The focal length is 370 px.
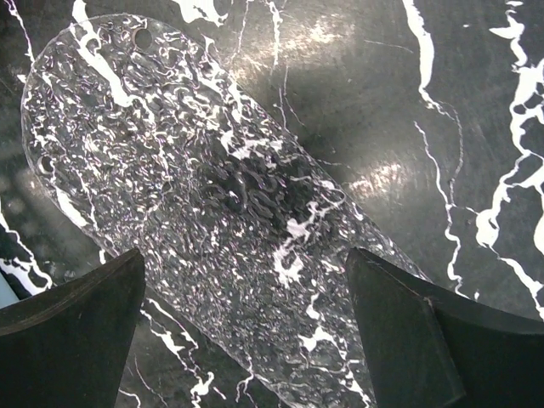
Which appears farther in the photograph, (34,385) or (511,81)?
(511,81)

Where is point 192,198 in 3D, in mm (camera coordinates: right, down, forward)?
(-43, -3, 197)

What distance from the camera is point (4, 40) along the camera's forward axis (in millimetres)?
174

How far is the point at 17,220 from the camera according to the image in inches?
7.99

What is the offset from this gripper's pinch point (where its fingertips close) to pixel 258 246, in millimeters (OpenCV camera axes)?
(9, 5, 56)

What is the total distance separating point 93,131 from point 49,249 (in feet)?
0.26

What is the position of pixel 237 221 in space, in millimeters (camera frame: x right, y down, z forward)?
(-19, 9, 200)

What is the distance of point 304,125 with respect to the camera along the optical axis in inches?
7.25

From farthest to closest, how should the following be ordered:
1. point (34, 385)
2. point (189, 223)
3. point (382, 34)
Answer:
1. point (189, 223)
2. point (382, 34)
3. point (34, 385)

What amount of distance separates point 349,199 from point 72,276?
168mm

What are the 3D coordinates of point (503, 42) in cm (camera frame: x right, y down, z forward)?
(10.4, -7.3, 17.1)

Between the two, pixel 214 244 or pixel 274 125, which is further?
pixel 214 244

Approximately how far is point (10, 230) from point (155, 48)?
13.6cm

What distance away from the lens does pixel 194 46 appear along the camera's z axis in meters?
0.17

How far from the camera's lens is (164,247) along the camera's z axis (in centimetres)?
20.6

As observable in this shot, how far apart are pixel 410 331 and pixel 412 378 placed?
0.01 meters

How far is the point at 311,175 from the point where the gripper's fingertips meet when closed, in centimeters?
6.6

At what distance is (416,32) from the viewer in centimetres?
17.1

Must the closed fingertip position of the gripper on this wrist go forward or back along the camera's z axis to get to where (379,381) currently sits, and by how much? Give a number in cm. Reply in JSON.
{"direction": "back", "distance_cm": 3.3}

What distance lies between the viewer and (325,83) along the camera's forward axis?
17.8 cm

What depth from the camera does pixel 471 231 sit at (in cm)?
19.9

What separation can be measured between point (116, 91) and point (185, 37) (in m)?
0.04

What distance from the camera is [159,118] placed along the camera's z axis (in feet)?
0.60

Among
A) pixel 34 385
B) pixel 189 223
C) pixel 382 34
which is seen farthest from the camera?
pixel 189 223

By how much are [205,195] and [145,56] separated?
0.07 meters

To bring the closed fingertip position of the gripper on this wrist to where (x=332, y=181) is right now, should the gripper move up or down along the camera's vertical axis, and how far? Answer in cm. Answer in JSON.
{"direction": "up", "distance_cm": 3.1}

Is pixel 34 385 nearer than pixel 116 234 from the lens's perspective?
Yes
